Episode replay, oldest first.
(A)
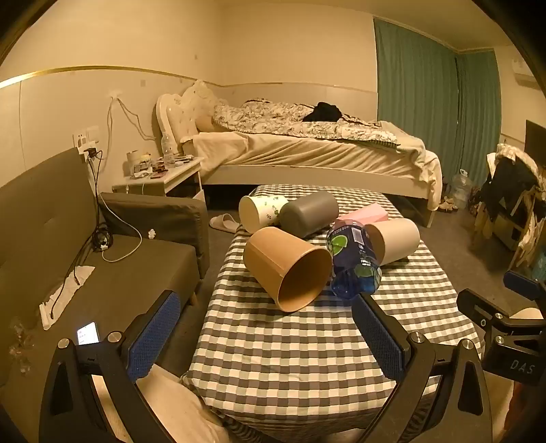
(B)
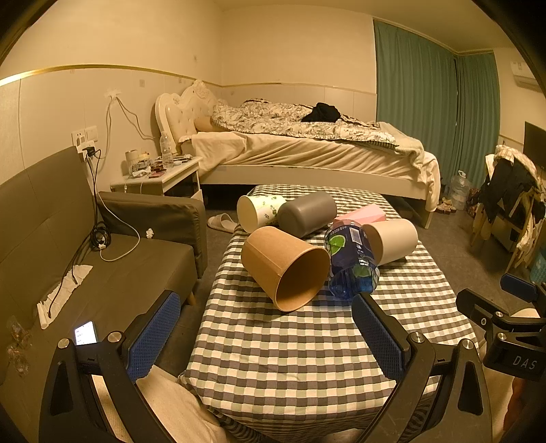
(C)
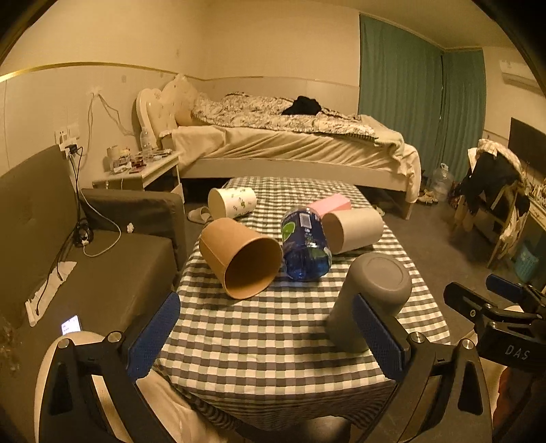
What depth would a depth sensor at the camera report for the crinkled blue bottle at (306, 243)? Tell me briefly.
263 mm.
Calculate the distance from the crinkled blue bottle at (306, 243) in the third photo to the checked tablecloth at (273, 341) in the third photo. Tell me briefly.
About 125 mm.
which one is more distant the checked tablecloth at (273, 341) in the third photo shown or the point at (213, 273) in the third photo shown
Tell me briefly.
The point at (213, 273) in the third photo shown lies farther out.
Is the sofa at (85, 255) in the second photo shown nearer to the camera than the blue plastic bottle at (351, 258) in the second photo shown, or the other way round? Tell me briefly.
Should be the blue plastic bottle.
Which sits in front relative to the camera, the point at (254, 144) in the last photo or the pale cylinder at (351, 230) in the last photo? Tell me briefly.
the pale cylinder at (351, 230) in the last photo
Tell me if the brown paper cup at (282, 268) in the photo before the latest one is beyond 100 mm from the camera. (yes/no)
Yes
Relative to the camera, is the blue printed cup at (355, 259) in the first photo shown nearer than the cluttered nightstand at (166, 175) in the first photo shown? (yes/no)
Yes
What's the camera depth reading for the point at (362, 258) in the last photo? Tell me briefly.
About 182 mm.
